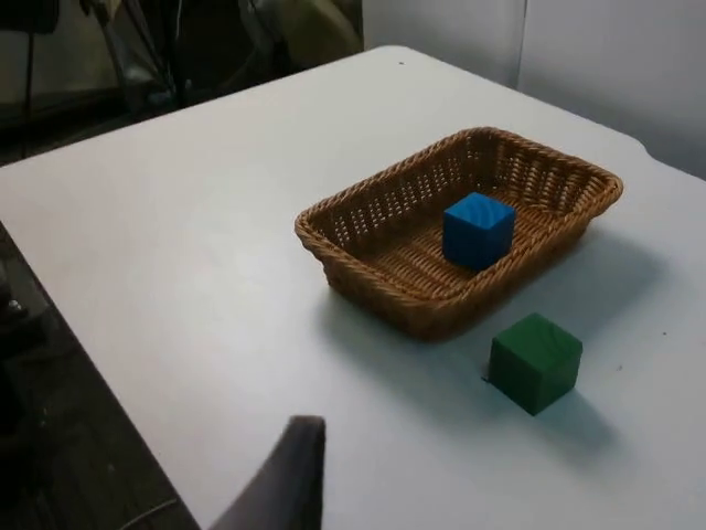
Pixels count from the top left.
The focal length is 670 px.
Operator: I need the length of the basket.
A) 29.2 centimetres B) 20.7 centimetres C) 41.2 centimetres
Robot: A)
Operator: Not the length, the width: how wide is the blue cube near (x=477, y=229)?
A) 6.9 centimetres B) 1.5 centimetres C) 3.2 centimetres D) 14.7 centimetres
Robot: A)
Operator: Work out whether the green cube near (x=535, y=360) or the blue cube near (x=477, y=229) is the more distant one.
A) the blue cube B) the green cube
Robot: A)
